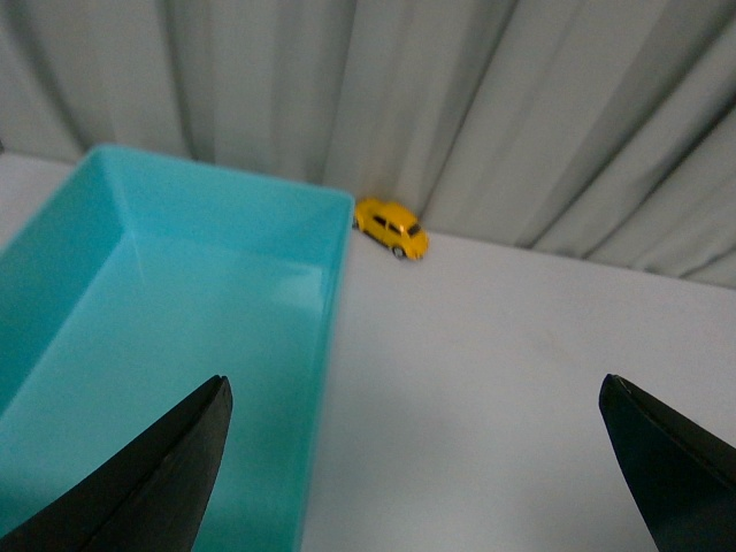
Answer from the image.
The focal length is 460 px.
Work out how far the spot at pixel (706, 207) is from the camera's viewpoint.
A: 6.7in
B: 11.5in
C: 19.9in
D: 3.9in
C

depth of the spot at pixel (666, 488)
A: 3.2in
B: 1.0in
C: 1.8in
A

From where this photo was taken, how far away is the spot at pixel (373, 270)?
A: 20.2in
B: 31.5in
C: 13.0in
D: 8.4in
A

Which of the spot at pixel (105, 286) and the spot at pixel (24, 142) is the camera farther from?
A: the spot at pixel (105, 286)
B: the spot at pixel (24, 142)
B

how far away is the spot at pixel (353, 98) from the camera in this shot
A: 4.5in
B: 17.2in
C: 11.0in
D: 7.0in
B

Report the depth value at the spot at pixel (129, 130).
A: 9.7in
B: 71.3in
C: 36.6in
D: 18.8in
D

